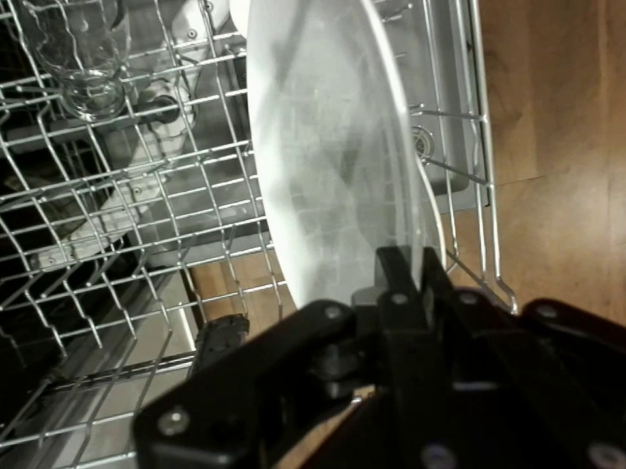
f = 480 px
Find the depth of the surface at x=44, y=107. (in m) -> Roughly 0.464 m
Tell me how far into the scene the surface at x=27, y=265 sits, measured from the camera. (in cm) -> Roughly 52.2 cm
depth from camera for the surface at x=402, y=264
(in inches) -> Roughly 6.0 in
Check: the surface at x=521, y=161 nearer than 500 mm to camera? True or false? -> False
